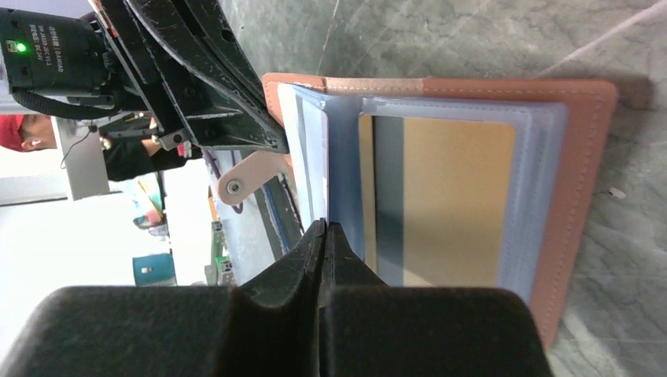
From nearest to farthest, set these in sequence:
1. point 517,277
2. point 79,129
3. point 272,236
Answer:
point 517,277 < point 272,236 < point 79,129

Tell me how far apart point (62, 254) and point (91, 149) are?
232.3 centimetres

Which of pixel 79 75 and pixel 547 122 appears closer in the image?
pixel 547 122

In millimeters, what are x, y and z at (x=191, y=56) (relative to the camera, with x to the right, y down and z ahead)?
(-86, -76, 196)

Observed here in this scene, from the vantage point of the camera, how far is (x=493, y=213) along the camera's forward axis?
0.415 feet

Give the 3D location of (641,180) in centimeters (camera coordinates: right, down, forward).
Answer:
(9.2, -0.2, 10.3)

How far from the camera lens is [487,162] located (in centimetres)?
12.1

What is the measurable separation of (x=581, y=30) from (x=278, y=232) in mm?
376

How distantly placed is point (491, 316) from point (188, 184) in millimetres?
3101

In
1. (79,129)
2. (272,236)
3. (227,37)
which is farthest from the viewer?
(79,129)

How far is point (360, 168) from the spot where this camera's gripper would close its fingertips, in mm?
33

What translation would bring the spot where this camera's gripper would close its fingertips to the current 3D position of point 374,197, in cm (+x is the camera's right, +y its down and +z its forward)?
(2.2, -1.3, 1.8)

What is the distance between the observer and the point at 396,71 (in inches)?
7.85

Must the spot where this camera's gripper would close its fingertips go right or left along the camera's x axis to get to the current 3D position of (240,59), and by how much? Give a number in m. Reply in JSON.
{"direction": "left", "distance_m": 0.055}

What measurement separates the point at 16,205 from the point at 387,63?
12.274 feet

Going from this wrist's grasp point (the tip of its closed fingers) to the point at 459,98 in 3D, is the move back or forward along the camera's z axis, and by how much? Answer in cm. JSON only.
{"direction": "back", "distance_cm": 2.2}

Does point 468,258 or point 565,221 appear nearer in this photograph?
point 565,221

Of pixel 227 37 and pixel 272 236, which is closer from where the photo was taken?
pixel 227 37

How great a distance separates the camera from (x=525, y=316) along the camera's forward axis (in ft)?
0.103

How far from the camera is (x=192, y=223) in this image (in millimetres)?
2704

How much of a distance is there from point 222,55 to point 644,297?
0.735 ft

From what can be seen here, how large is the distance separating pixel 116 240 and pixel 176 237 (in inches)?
24.63

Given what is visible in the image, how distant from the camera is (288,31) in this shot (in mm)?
341

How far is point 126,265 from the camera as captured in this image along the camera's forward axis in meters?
2.739

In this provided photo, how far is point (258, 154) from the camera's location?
21.3cm

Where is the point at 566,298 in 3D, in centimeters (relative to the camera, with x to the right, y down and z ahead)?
(8.6, 4.2, 12.8)

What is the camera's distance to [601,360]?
120mm
